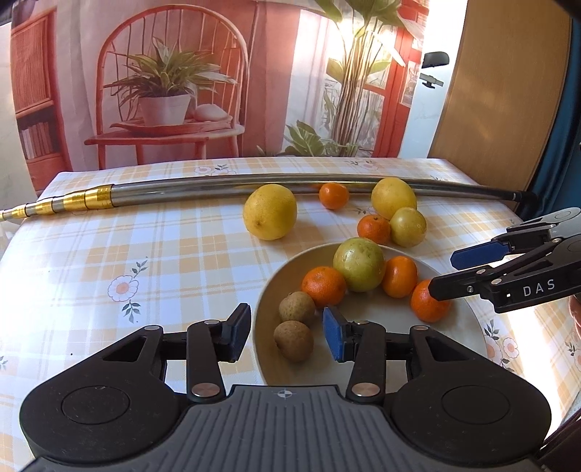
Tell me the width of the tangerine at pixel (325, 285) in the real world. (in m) 0.034 m.
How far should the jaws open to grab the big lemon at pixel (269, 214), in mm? 54 mm.
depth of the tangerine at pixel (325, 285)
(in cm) 20.5 cm.
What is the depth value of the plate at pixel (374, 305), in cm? 22.8 cm.
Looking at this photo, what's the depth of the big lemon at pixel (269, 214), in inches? 10.1 in.
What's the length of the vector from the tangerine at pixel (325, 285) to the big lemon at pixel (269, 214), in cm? 9.1 cm.
